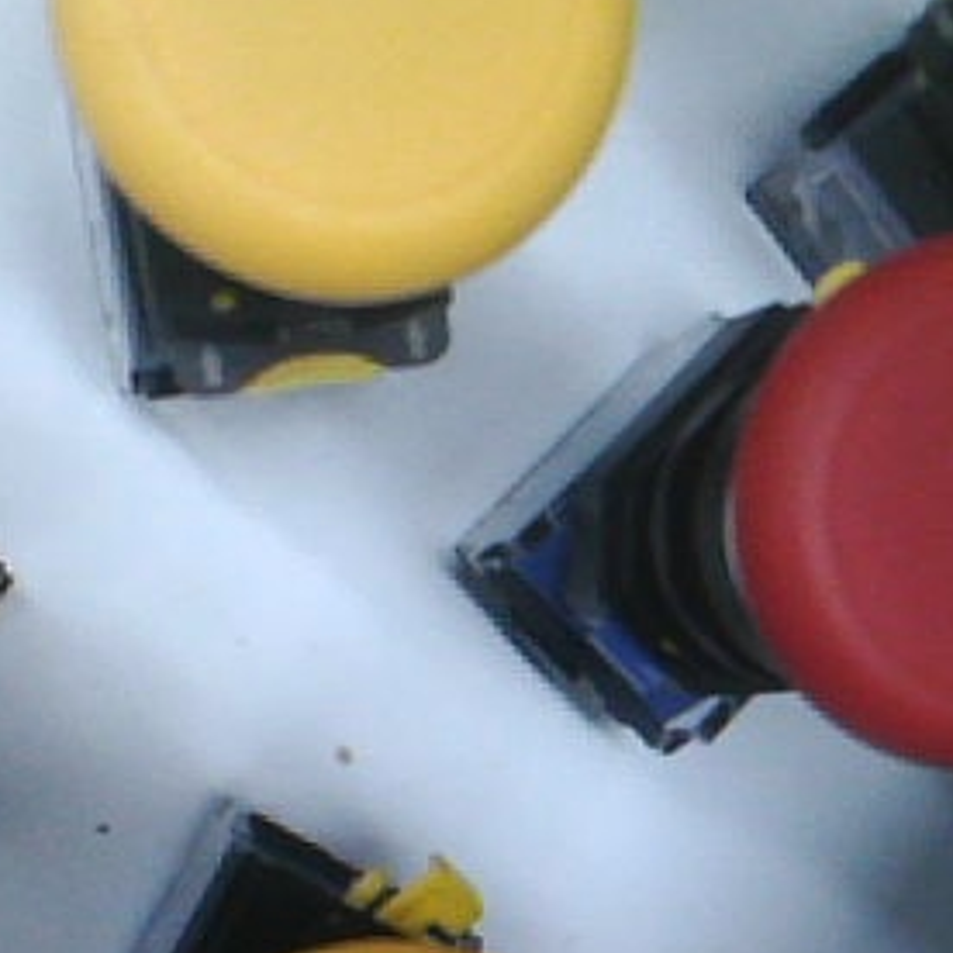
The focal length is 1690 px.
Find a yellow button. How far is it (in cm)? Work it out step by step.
Position in the image: (347, 136)
Opposite edges: (94, 138), (599, 138)
Size in pixels = 599 - 94 = 505 px
Actual size: about 3.3 cm
Distance from the camera = focal length * actual size / size in pixels = 1690 * 3.3 / 505 = 11.0 cm
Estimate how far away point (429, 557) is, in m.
0.190
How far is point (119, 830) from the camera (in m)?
0.186
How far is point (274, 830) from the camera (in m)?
0.171
